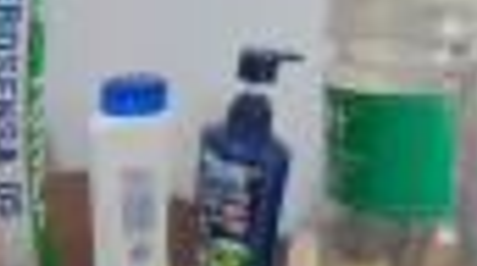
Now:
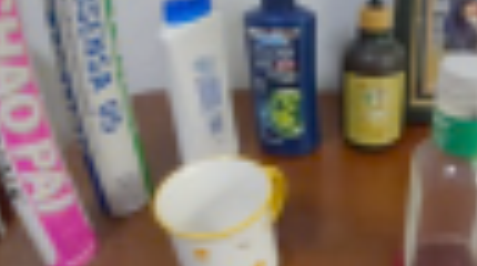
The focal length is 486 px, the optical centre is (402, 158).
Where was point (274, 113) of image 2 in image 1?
[213, 263]
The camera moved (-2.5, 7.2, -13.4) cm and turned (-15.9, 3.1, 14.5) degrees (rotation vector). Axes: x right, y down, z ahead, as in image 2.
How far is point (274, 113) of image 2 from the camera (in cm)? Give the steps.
Same point in image 1: (213, 263)
Lens distortion: too large to triangulate
Depth by eye ≈ 51.9 cm
